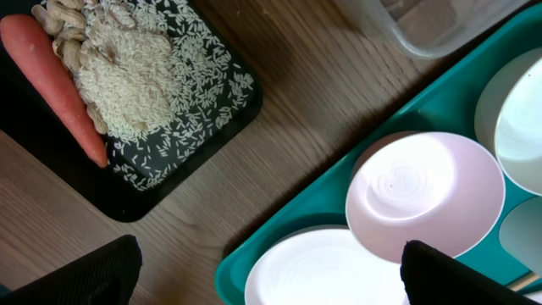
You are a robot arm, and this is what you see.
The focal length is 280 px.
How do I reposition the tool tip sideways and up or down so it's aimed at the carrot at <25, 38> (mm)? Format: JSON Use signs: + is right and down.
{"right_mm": -189, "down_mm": -59}
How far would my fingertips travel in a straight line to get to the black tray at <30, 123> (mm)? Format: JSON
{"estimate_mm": 268}
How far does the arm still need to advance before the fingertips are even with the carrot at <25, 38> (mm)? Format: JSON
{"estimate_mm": 156}
